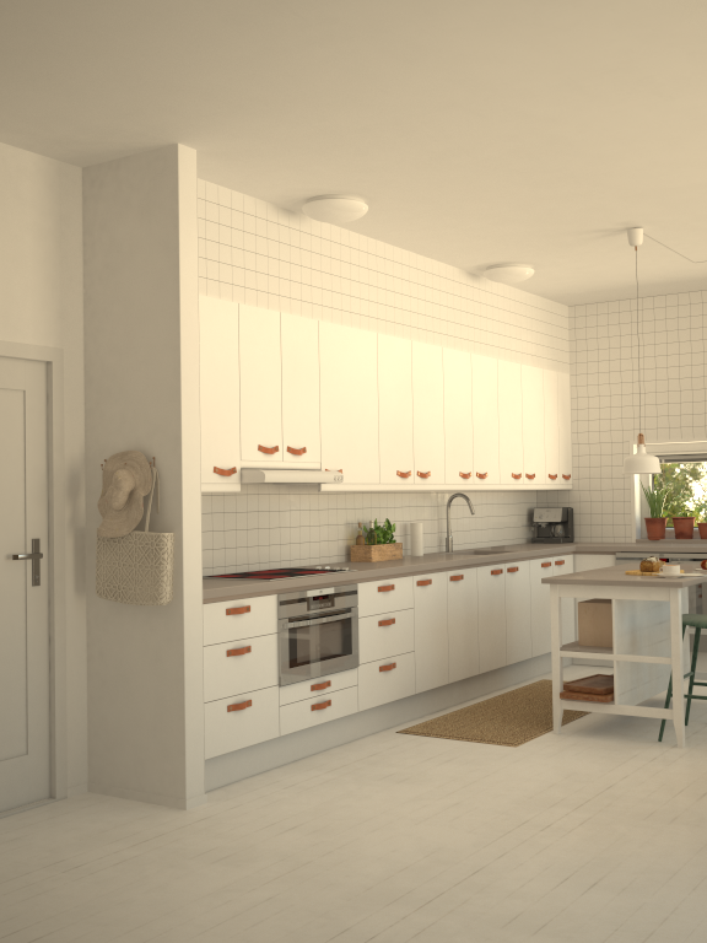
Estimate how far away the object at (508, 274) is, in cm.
751.9
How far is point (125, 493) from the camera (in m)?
4.770
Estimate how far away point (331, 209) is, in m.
5.727
